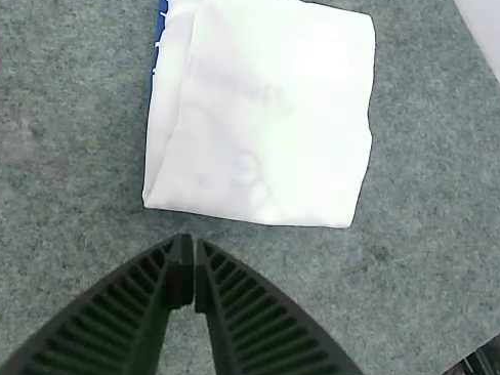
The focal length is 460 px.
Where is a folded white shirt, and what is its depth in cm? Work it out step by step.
Location: (266, 100)
Edge pixels: (151, 87), (368, 107)
Apparent size = sqrt((368 - 151)^2 + (107 - 87)^2) = 218 px
True size ≈ 15.0 cm
Distance = focal length * true size / apparent size = 460 * 15.0 / 218 = 31.7 cm
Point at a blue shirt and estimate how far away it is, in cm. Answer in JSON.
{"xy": [163, 6], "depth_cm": 34.4}
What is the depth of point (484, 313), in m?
0.36
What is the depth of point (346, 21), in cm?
32.6
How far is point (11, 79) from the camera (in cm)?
32.4
